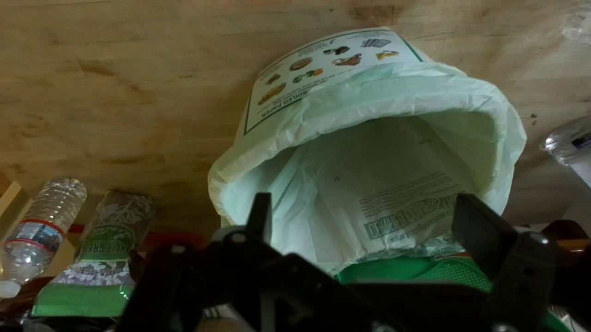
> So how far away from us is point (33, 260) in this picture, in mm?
around 488 mm
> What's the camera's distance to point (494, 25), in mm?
around 439 mm
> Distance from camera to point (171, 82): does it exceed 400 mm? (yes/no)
yes
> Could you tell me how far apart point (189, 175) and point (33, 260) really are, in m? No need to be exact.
around 0.25 m
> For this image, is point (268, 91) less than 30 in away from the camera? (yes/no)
yes
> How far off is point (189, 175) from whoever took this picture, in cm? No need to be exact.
around 60 cm
